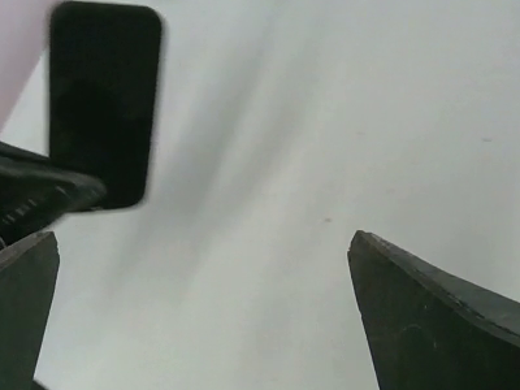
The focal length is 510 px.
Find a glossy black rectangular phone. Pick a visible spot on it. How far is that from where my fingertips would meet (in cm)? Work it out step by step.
Where the fingertips would meet: at (201, 244), depth: about 14.9 cm
Glossy black rectangular phone: at (105, 46), depth: about 32.2 cm
Ahead = object depth - fingertip depth = 32.2 - 14.9 = 17.3 cm
Right of the fingertips: about -6.2 cm
Down from the fingertips: about -10.6 cm
Distance = sqrt(ahead^2 + right^2 + down^2) = sqrt(17.3^2 + (-6.2)^2 + (-10.6)^2) = 21.2 cm
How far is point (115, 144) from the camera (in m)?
0.356
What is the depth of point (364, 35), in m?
0.503
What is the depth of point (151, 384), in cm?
47.1
